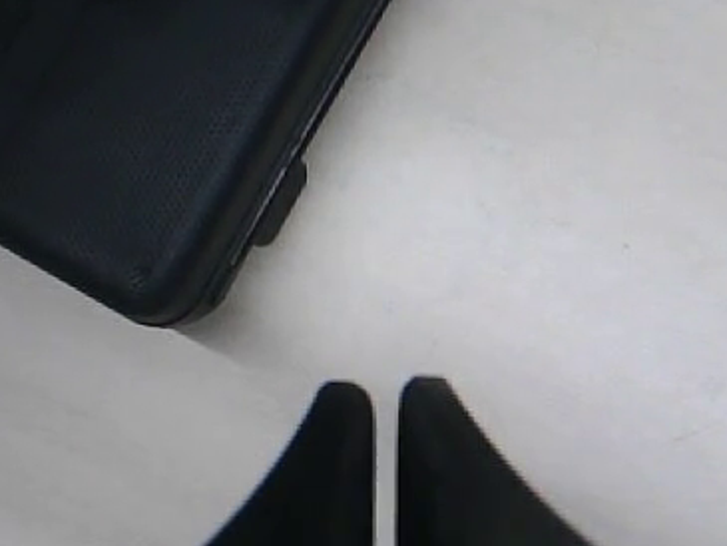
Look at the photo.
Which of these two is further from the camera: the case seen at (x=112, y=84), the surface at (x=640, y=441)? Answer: The surface at (x=640, y=441).
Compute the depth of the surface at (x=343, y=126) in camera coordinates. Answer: 31.1 cm.
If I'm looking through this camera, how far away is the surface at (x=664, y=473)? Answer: 29.9 cm.
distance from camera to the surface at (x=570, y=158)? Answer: 30.4 cm.
